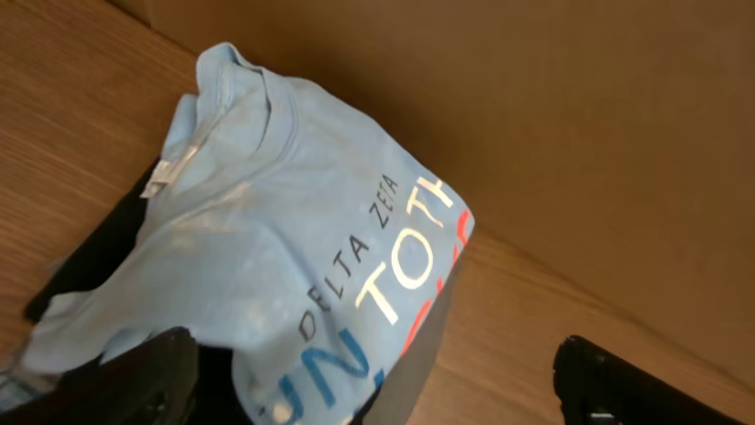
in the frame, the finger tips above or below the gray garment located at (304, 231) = below
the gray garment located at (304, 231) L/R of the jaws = left
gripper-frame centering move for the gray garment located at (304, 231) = 1.8 inches left, 1.7 inches down
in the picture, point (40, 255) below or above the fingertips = above
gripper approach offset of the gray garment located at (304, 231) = 5.4 inches
